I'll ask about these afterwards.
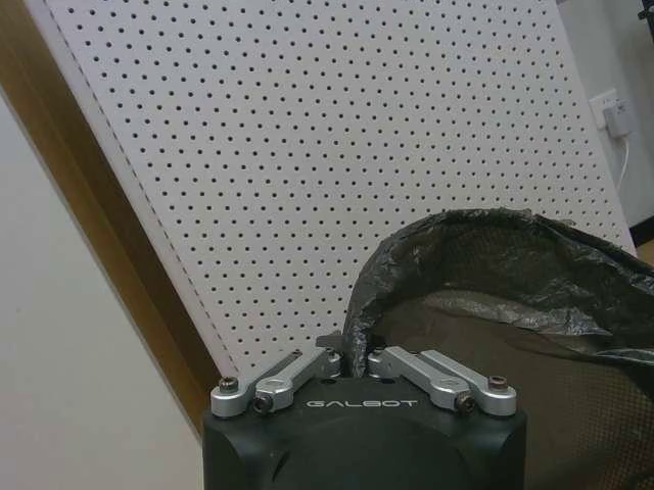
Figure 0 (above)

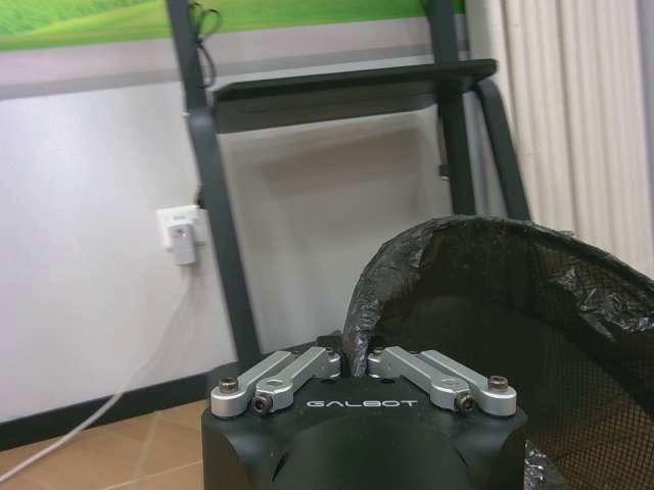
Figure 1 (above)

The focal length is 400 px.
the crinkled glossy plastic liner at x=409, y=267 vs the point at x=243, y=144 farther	The point at x=243, y=144.
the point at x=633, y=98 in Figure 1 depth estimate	0.907 meters.
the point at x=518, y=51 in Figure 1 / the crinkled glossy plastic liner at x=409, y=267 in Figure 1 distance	0.818 meters.
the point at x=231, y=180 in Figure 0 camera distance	0.414 meters.
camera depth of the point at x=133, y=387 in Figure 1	0.869 meters.
